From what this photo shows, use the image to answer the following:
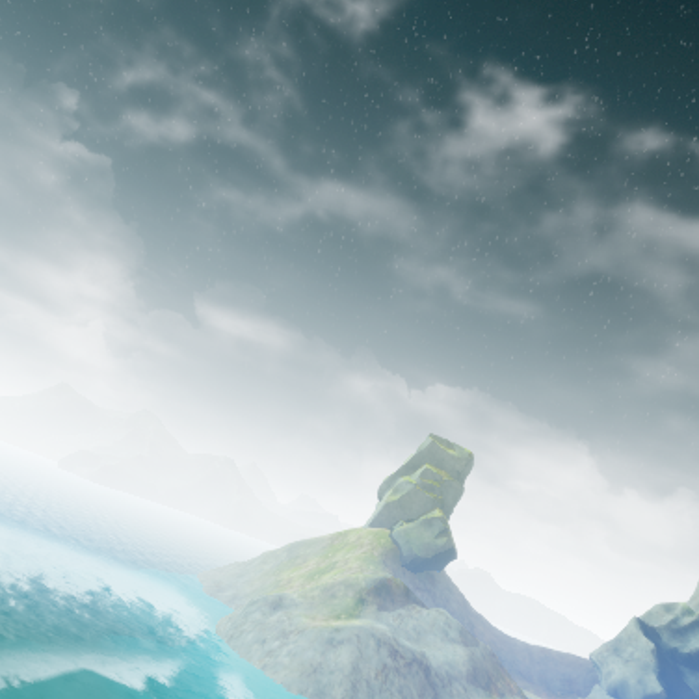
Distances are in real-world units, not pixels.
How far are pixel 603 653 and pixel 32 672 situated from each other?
173ft

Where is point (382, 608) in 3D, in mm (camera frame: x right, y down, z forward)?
(2373, 20616, 48963)

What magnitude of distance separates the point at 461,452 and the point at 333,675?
1646 inches

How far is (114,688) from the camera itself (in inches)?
1587

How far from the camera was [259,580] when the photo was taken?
67358mm

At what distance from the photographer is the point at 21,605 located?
60875mm

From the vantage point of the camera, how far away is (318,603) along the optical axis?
160 ft

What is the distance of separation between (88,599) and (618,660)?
5432 cm

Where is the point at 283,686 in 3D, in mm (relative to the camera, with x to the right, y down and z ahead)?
(-4334, 21161, 38507)

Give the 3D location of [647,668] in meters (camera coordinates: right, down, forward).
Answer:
(27.88, 29.94, 59.54)

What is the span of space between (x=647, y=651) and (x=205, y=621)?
4288cm

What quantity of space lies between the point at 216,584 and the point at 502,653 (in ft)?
105

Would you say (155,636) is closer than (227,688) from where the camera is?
No

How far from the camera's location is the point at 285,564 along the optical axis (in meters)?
69.3

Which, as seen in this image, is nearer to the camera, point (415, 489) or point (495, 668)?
point (495, 668)

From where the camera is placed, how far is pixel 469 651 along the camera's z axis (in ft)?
157

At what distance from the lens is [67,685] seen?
4019cm

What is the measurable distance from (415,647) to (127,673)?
20.6 meters

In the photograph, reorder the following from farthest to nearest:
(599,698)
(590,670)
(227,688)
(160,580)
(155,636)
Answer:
(160,580) > (590,670) > (599,698) > (155,636) > (227,688)

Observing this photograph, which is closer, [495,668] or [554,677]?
[495,668]

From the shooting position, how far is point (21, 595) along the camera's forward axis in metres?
62.1

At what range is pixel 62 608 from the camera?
201ft

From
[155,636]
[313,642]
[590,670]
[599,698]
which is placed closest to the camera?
[313,642]
